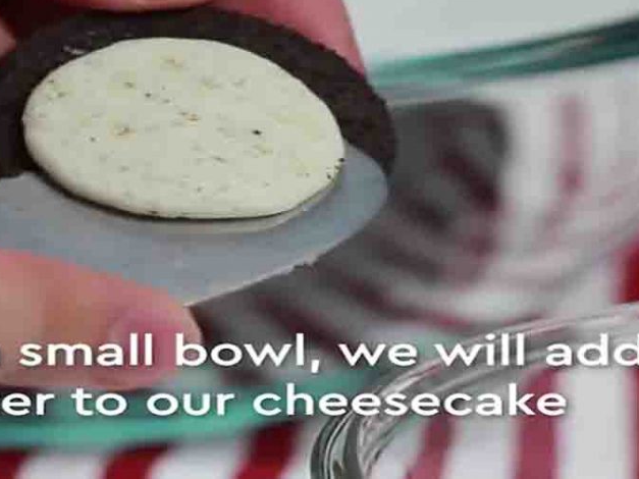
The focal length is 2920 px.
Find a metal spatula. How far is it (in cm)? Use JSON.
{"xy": [143, 241], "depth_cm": 29.3}
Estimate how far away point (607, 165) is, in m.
0.360
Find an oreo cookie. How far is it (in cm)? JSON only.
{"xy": [185, 23], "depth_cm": 33.7}
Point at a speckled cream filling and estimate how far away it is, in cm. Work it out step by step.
Pixel: (182, 131)
Endpoints: (23, 116), (342, 147)
Apparent size = √((342 − 23)² + (147 − 116)²) = 321 px
Actual size ≈ 3.4 cm
Distance from the camera = focal length × actual size ÷ apparent size = 2920 × 3.4 ÷ 321 = 30.9 cm
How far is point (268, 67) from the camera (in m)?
0.326
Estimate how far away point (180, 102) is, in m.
0.315
